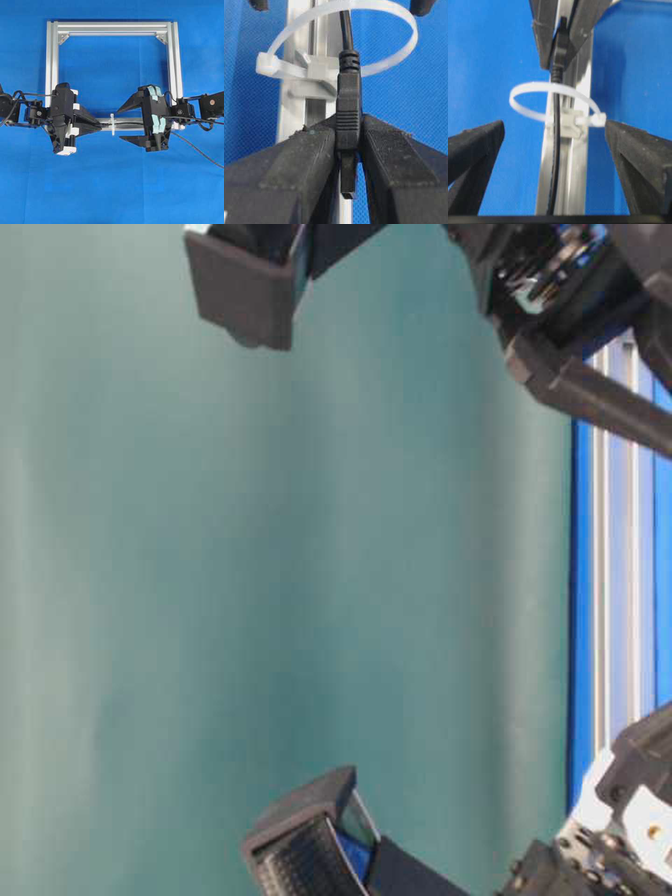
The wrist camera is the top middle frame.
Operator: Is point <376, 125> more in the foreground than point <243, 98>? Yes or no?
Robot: Yes.
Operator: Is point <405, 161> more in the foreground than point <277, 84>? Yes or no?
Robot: Yes.
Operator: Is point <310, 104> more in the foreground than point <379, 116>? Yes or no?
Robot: Yes.
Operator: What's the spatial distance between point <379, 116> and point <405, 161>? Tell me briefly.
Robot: Estimated: 12.9 cm.
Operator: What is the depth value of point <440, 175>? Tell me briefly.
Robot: 8.1 cm from the camera.
